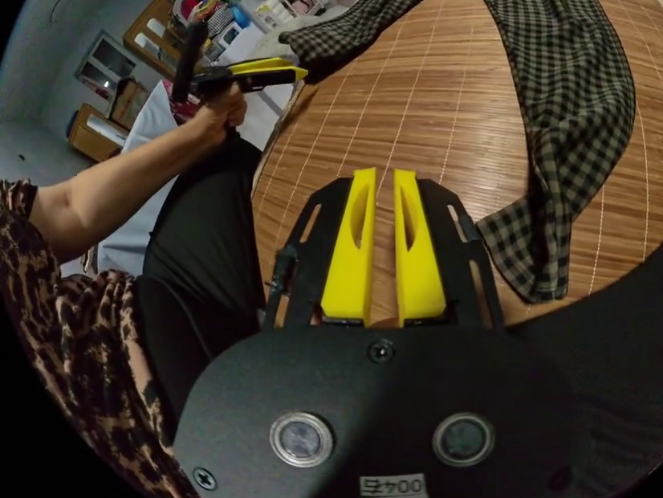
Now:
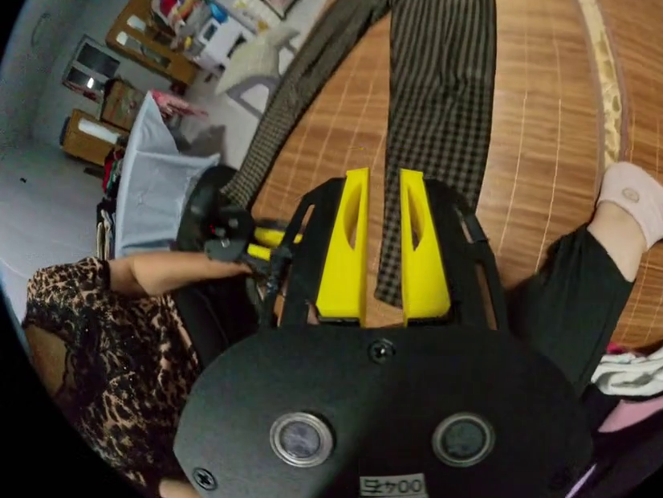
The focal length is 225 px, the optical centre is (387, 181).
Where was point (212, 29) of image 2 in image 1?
[233, 32]
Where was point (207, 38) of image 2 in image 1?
[227, 42]
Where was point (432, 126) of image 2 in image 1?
[573, 62]
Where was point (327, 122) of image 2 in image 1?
[411, 63]
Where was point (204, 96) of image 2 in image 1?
hidden
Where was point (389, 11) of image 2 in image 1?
out of view
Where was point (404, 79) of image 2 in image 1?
[515, 19]
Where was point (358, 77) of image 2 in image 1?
[448, 19]
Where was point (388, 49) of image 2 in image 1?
out of view
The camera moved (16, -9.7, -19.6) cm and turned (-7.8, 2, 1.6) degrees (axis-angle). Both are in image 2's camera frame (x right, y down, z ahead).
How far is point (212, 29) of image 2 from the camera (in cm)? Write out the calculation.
Match in image 1: (233, 32)
Lens distortion: too large to triangulate
Depth ≈ 160.3 cm
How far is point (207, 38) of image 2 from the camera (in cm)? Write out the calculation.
Match in image 1: (227, 42)
Lens distortion: too large to triangulate
Depth ≈ 161.6 cm
